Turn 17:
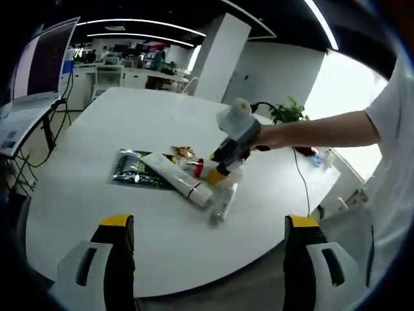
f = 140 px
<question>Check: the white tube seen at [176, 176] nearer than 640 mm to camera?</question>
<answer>yes</answer>
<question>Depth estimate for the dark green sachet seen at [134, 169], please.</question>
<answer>approximately 284 mm</answer>
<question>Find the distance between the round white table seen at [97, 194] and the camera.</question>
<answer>approximately 195 mm</answer>
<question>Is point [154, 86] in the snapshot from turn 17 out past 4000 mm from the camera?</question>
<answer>no</answer>
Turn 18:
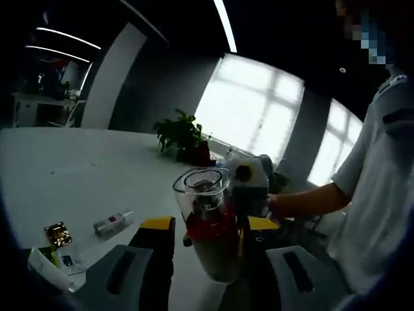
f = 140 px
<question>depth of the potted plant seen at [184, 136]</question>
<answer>approximately 935 mm</answer>
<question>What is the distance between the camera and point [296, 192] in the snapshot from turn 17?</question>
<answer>approximately 442 mm</answer>
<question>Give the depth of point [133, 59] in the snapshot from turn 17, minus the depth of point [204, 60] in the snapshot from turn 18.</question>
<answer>572 mm</answer>
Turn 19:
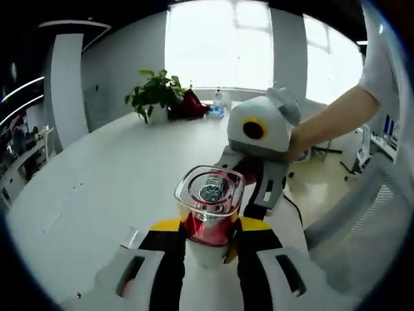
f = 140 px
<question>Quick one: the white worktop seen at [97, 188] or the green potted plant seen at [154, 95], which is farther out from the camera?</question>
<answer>the green potted plant</answer>
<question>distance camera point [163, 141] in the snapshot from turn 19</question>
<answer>approximately 553 mm</answer>
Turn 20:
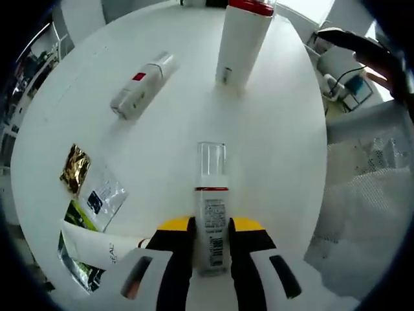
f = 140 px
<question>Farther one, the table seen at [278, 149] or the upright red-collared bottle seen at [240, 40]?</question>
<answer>the table</answer>
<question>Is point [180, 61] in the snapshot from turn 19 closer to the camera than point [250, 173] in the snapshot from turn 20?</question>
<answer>no</answer>
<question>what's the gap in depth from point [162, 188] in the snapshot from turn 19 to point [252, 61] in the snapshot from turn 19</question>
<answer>approximately 1394 mm</answer>
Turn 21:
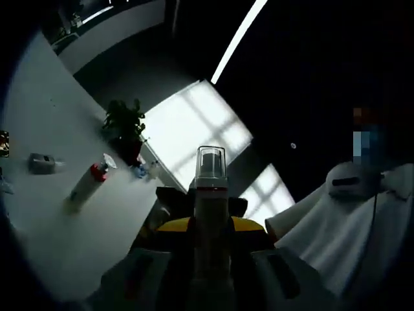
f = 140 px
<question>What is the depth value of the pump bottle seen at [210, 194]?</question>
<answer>approximately 107 mm</answer>
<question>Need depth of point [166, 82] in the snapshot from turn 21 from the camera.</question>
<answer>approximately 2417 mm</answer>
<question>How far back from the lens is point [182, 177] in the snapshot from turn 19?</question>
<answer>approximately 348 mm</answer>
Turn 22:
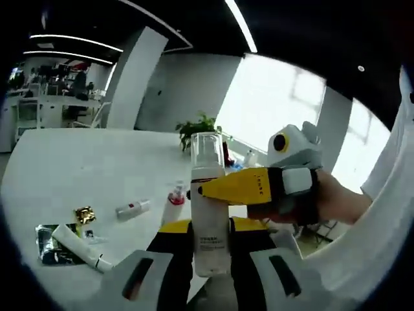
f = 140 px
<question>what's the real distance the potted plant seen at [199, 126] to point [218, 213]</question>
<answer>approximately 972 mm</answer>
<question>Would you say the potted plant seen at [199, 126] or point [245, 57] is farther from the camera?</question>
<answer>point [245, 57]</answer>
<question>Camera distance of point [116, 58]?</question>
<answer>approximately 3590 mm</answer>
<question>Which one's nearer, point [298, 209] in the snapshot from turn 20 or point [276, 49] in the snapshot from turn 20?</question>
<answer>point [298, 209] in the snapshot from turn 20</answer>
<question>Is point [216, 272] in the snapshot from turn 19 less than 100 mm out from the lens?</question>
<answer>no</answer>
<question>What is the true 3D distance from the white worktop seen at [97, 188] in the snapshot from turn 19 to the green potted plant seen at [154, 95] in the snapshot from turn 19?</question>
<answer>approximately 567 mm</answer>
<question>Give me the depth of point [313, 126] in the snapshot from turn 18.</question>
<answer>approximately 1939 mm</answer>
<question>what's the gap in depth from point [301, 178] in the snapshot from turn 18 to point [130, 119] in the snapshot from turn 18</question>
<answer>approximately 753 mm</answer>
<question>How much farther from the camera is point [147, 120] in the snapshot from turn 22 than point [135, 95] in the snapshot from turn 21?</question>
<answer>1114 mm</answer>
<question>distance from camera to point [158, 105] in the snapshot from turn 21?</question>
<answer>approximately 2396 mm</answer>
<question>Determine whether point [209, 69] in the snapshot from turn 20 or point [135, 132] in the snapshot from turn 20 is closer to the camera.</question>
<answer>point [135, 132] in the snapshot from turn 20</answer>
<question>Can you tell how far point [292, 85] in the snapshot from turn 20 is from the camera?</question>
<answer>approximately 205 mm</answer>
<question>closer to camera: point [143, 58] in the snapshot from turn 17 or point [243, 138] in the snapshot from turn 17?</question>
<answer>point [243, 138] in the snapshot from turn 17</answer>
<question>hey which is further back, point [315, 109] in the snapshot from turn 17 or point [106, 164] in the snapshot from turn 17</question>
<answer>point [315, 109] in the snapshot from turn 17</answer>
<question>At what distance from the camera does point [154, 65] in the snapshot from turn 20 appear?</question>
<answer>approximately 149 mm</answer>
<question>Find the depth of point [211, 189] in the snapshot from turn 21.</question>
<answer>approximately 110 mm</answer>
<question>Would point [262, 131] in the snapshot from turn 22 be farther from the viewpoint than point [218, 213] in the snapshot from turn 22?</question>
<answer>yes</answer>
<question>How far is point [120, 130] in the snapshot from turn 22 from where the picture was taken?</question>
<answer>approximately 1011 mm</answer>
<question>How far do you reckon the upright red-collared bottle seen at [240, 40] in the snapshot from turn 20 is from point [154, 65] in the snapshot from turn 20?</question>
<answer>approximately 120 mm</answer>
